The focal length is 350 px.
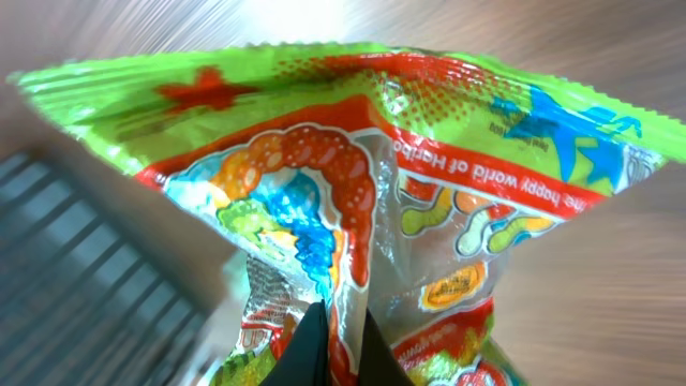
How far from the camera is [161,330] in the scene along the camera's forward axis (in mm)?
450

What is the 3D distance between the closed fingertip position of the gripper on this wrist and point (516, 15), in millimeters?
146

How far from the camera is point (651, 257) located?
0.642ft

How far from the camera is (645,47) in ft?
0.453

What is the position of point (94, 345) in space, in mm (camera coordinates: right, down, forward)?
(-274, 172, 384)

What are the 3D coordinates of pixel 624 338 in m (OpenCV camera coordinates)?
(0.202, 0.104, 0.245)

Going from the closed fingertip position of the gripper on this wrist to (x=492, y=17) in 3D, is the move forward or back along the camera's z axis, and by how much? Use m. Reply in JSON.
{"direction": "forward", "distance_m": 0.059}

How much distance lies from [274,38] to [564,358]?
33.2cm

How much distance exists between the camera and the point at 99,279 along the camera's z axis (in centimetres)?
39.9

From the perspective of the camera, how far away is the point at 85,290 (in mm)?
386

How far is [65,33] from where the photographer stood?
0.925 feet

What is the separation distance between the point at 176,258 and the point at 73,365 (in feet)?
0.517

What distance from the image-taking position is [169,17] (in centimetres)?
22.7

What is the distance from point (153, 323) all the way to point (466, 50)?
473mm

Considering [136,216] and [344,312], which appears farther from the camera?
[136,216]

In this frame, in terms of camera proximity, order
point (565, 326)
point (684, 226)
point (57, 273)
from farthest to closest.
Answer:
point (57, 273), point (565, 326), point (684, 226)

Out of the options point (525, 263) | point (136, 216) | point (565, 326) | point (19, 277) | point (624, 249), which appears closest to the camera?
point (624, 249)

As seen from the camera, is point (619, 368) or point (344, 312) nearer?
point (344, 312)

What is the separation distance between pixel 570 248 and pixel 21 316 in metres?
0.480

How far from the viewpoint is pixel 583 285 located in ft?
0.751

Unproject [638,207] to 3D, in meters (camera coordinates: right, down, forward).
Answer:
(0.156, 0.008, 0.180)

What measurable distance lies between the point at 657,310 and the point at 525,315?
0.080 meters

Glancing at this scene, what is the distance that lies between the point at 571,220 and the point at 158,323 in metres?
0.471

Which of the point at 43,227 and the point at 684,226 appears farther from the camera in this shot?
the point at 43,227

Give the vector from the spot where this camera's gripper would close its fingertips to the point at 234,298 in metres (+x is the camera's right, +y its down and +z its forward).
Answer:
(-0.155, 0.122, 0.415)

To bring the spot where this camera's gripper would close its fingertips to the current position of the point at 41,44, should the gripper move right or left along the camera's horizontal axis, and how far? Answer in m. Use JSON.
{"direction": "left", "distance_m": 0.265}

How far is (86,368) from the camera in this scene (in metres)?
0.375
